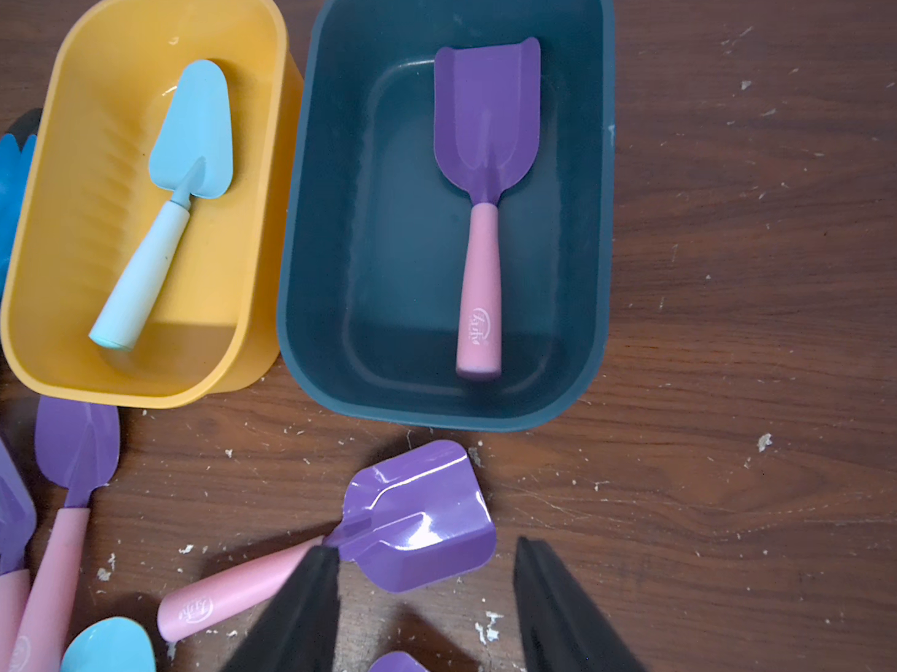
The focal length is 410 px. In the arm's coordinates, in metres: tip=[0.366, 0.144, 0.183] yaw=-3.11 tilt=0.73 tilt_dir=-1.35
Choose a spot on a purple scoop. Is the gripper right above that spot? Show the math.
Purple scoop: at (417, 517)
Spot straight below the gripper: (452, 497)
Offset right in the image ≈ -0.019 m
Offset up in the image ≈ -0.011 m
Image right, in the arm's axes = (cos(yaw), sin(yaw)) = (cos(-3.11), sin(-3.11)) = (-1.000, -0.032)
Image up, in the arm's axes = (-sin(yaw), cos(yaw)) = (0.032, -1.000)
Move = offset right × image right + offset up × image up = -0.019 × (-1.000, -0.032) + (-0.011) × (0.032, -1.000) = (0.019, 0.012) m
Goal = tip + move = (0.366, 0.144) + (0.019, 0.012) = (0.385, 0.156) m
Length of the move = √(0.019² + 0.012²) = 0.022 m
Lined up (within 0.02 m)? 0.022 ≥ 0.02, so no
